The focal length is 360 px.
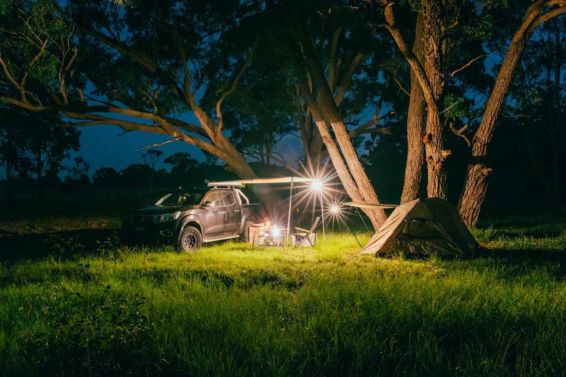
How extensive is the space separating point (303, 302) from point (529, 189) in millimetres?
26710

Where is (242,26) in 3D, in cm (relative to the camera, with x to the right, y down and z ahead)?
(-148, -600, 1340)

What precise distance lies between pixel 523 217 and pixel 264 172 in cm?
2051

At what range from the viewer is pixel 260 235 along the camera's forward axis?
9727 mm

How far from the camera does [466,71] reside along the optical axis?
55.2ft

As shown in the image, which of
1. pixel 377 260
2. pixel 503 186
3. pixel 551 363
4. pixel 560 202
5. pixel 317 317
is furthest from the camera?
pixel 503 186

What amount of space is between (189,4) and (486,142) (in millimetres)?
10867

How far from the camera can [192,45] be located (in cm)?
1384

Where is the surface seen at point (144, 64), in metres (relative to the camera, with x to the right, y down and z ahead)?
(-4.91, -4.40, 12.83)

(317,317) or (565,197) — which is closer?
(317,317)

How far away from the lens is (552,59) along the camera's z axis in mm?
19203

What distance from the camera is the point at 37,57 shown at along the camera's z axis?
33.8 feet

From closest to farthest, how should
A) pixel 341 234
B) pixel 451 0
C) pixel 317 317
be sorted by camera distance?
pixel 317 317
pixel 451 0
pixel 341 234

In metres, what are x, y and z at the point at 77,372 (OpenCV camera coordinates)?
(-1.62, 1.45, 2.86)

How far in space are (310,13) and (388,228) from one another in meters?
8.69

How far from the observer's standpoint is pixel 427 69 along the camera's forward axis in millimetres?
9805

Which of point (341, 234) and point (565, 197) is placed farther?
point (565, 197)

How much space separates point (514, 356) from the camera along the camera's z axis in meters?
3.25

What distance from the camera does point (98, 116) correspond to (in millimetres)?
12438

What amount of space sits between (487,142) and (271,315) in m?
9.30

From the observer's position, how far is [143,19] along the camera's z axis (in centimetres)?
1309

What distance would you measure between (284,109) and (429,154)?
12.0m
